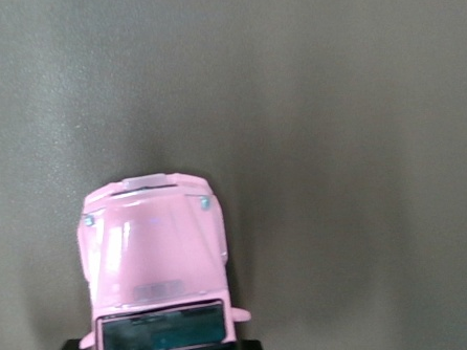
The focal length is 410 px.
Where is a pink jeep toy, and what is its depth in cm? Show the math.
Pixel: (150, 231)
Edge pixels: (85, 275), (226, 253)
Apparent size = √((226 - 85)² + (275 - 253)²) = 143 px
Physical size ≈ 4.8 cm
Distance from the camera = focal length × physical size / apparent size = 410 × 4.8 / 143 = 13.8 cm
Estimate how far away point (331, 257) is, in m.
0.165
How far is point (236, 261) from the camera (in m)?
0.164
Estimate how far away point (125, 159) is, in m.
0.156
